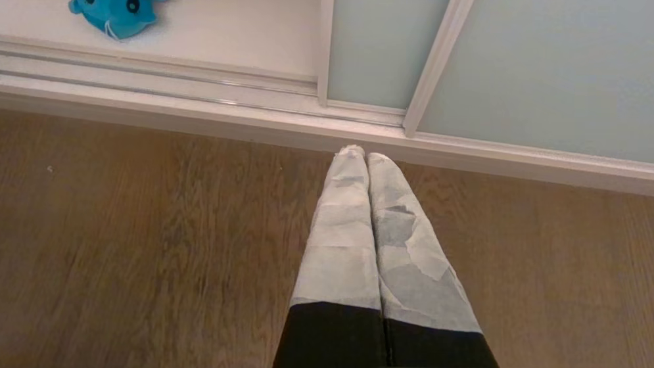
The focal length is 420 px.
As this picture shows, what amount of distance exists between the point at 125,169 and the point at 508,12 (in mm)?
634

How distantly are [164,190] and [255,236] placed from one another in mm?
179

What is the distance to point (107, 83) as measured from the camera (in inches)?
28.50

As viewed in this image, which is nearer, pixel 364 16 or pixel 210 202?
pixel 364 16

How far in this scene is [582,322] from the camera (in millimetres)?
685

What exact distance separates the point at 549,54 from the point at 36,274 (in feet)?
2.61

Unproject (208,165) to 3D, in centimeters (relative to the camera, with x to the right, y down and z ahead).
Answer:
(-20.9, -3.3, 74.8)

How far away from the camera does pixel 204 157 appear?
0.75m

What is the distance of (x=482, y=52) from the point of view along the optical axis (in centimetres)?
52.6

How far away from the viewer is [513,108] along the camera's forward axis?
0.61 metres

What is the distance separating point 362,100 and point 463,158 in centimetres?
20.7

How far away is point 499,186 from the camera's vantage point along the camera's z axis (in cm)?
76.7

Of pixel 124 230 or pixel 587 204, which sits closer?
pixel 124 230

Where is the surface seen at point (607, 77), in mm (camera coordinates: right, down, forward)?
(357, -135, 539)

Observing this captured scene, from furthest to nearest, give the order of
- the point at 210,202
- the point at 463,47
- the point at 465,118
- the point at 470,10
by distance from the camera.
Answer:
the point at 210,202 → the point at 465,118 → the point at 463,47 → the point at 470,10

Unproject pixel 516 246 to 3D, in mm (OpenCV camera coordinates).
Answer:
(324, 107, 727)

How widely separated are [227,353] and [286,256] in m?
0.17

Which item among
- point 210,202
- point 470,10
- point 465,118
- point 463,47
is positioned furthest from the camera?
point 210,202

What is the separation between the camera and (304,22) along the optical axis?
31.01 inches

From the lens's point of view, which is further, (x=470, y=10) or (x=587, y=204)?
(x=587, y=204)

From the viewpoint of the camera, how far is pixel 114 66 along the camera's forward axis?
737 mm

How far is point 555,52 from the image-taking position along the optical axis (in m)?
0.51

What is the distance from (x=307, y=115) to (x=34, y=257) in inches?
19.47
